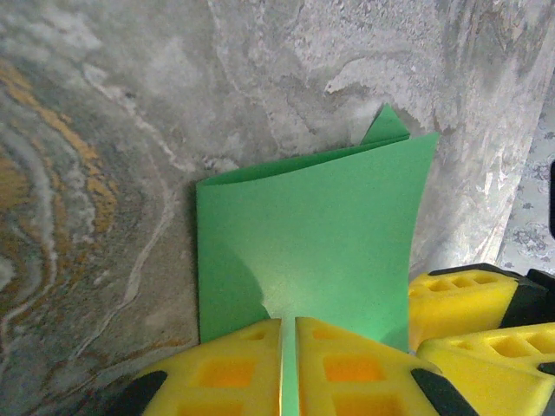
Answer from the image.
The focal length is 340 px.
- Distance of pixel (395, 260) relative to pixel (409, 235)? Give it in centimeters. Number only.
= 1.2
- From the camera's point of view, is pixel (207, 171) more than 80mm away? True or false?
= false
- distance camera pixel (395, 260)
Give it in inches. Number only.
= 5.3
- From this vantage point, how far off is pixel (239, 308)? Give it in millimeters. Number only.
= 80
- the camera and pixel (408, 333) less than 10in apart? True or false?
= true
